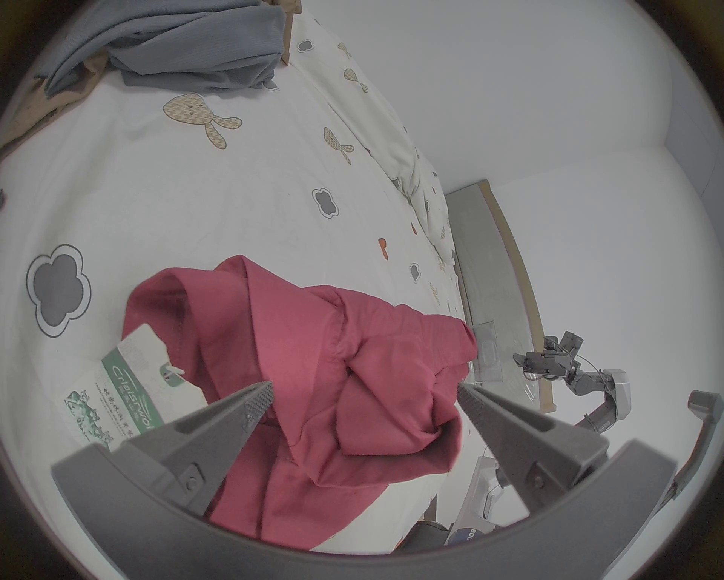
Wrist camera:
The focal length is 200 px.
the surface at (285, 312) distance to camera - 12.1 cm
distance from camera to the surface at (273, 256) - 16.1 cm
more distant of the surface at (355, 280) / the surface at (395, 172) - the surface at (395, 172)
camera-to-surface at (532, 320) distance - 84.0 cm
